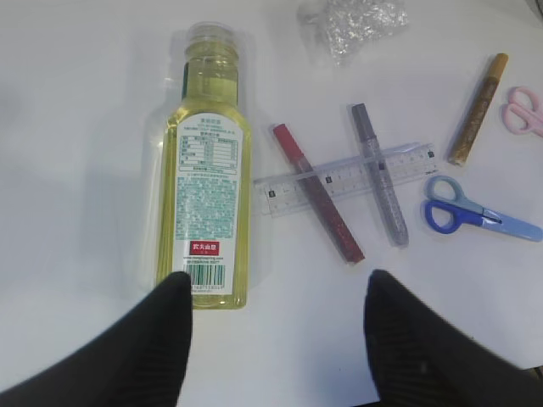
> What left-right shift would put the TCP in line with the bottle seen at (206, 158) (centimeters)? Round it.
I'd say 5 cm to the left.
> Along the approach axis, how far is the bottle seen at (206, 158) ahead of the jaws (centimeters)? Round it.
It's 16 cm.
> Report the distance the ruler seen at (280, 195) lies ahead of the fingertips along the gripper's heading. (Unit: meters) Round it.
Approximately 0.21 m.
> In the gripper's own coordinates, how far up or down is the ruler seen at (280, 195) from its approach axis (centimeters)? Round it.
You'd move 5 cm down.
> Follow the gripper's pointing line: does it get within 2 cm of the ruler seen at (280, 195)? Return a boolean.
False
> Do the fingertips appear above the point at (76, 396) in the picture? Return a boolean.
True.
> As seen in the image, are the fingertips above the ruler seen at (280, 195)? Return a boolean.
False.
